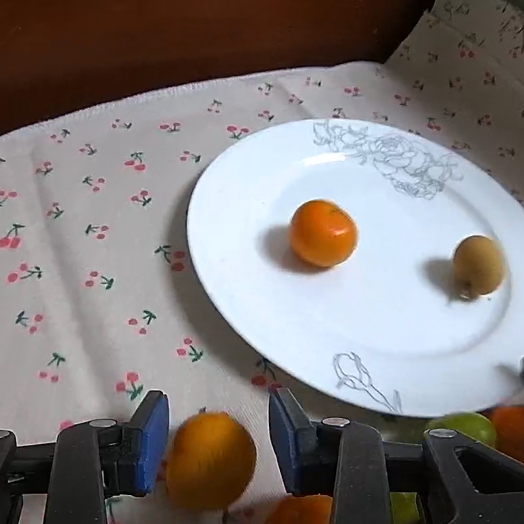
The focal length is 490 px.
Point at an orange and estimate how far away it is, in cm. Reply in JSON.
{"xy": [322, 235], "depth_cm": 21.9}
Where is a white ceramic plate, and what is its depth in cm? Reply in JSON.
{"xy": [373, 329], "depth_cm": 21.0}
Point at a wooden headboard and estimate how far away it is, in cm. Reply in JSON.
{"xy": [41, 3], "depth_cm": 27.2}
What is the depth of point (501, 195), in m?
0.267
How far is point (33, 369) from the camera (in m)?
0.197
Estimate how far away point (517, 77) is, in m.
0.300
